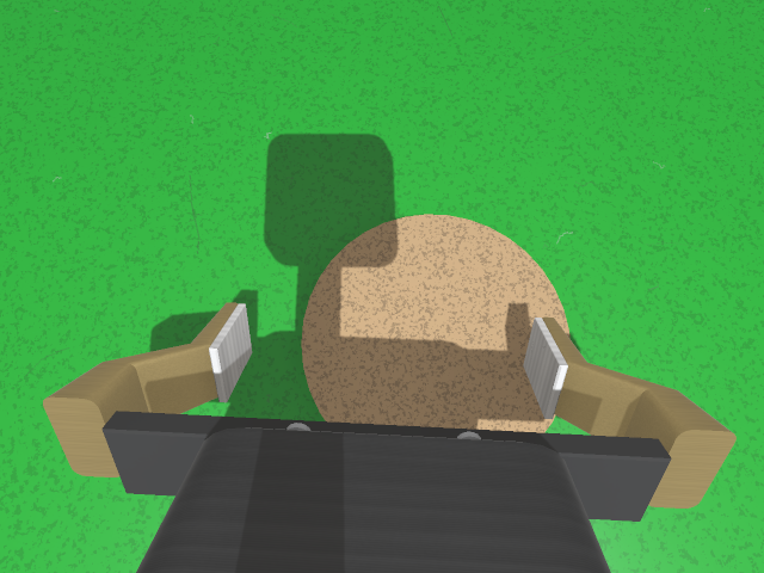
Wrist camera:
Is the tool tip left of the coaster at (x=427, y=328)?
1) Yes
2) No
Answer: 1)
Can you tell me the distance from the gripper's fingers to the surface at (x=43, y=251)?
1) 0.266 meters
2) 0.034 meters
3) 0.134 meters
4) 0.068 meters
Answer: 3)
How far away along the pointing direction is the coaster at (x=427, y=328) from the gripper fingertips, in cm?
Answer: 1.2 centimeters
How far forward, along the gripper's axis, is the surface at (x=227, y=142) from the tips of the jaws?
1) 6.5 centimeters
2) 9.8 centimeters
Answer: 1)
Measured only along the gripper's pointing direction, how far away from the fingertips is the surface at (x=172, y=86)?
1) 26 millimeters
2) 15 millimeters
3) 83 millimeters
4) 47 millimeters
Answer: 3)
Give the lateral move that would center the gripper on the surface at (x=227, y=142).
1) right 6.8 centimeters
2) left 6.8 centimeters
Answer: 2)
